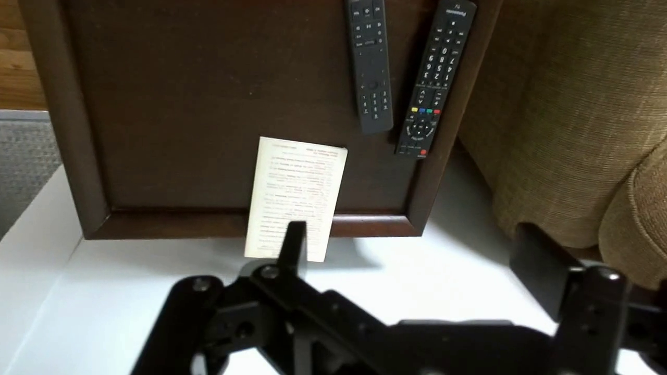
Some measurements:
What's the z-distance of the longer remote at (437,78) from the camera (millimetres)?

485

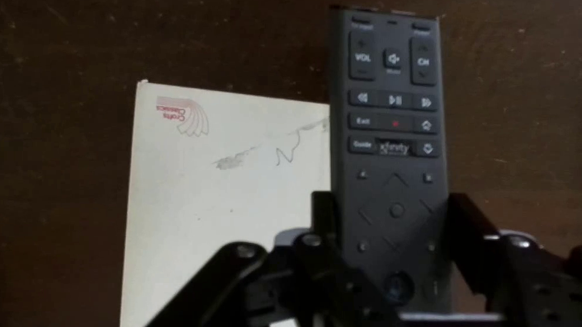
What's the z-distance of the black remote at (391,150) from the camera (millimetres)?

159

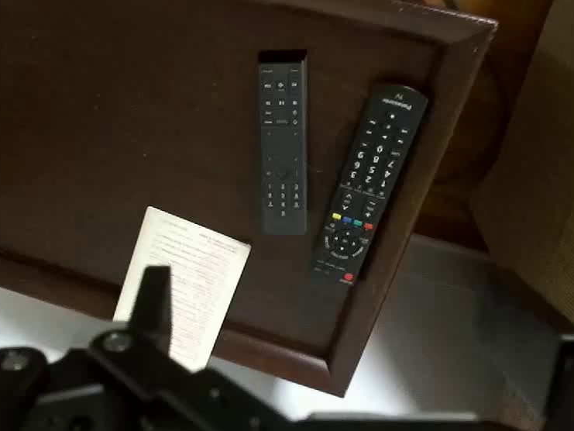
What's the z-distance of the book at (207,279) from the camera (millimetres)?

636

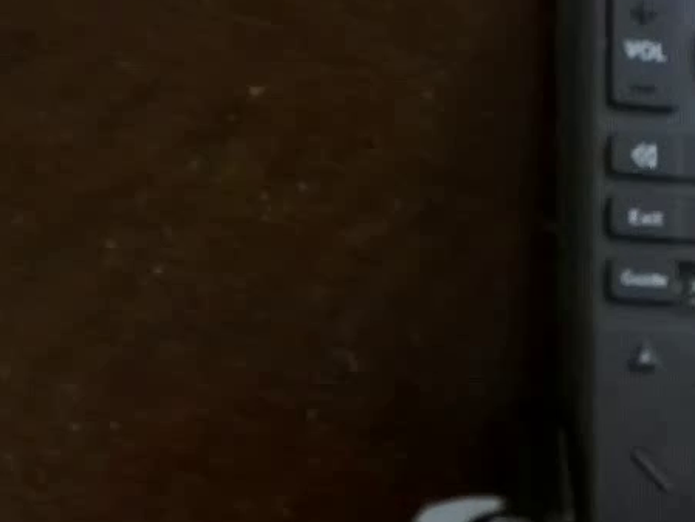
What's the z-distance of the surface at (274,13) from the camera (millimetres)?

180

